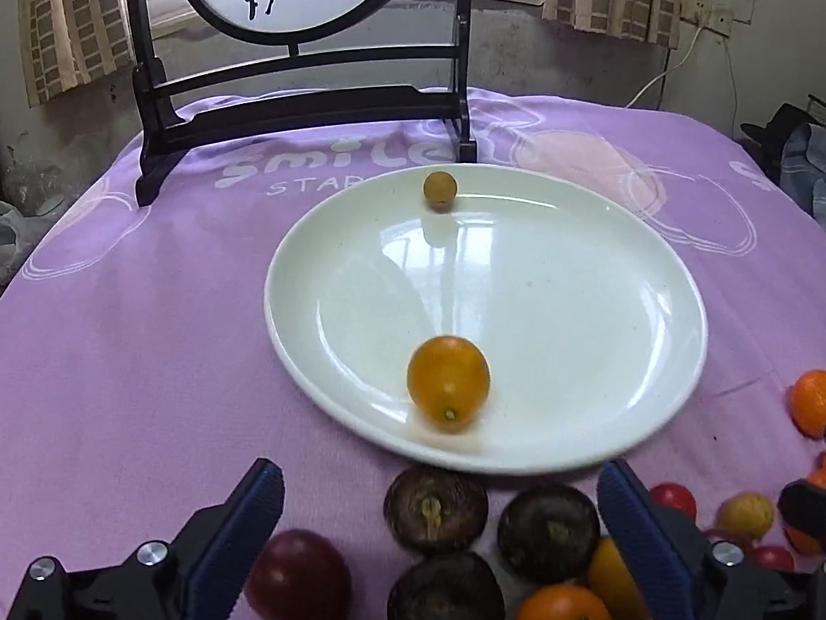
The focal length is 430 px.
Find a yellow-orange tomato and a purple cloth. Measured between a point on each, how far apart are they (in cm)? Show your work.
Yellow-orange tomato: pixel (447, 373), depth ≈ 17.8 cm
Purple cloth: pixel (121, 385), depth ≈ 20.9 cm
Offset in the image plane ≈ 19.4 cm
Depth offset = 20.9 - 17.8 = 3.1 cm
Distance = sqrt(offset in the image plane^2 + depth offset^2) = sqrt(19.4^2 + 3.1^2) = 19.6 cm
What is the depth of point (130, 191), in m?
0.367
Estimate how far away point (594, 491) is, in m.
0.185
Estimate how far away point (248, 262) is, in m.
0.281
